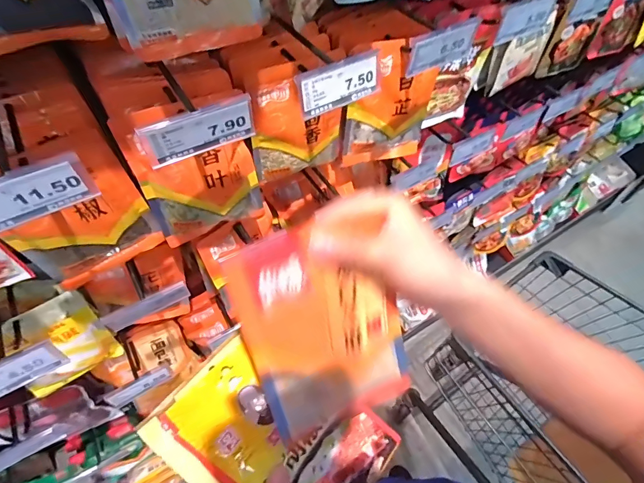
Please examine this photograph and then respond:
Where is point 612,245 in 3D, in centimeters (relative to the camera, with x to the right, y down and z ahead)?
(148.4, 1.8, 189.4)

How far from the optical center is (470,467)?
3.522ft

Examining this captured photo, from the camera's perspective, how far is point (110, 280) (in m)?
0.61

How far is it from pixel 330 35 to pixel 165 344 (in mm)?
625

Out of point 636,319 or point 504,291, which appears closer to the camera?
point 504,291

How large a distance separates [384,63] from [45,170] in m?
0.40

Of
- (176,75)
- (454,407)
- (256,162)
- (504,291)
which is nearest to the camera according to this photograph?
(504,291)

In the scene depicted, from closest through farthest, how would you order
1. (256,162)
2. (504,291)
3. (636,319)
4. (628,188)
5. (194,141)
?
(504,291), (194,141), (256,162), (636,319), (628,188)

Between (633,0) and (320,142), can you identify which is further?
(633,0)

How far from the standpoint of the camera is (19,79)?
1.768 ft

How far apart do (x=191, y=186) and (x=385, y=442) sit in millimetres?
349

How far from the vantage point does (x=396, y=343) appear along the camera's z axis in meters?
0.34

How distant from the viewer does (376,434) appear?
36.1cm

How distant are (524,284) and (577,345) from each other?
771 mm

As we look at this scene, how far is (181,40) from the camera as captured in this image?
37.4 cm

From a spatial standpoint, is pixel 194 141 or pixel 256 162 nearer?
pixel 194 141

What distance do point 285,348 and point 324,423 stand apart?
0.11 meters

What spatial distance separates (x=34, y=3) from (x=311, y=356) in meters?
0.39

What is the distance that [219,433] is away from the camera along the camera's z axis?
0.33 meters

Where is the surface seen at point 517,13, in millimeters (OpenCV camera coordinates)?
(244, -285, 468)

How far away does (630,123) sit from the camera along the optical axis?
133.4cm

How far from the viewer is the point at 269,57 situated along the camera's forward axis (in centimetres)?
47.5

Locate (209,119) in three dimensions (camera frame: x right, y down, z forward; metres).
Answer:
(-0.100, -0.109, 0.349)
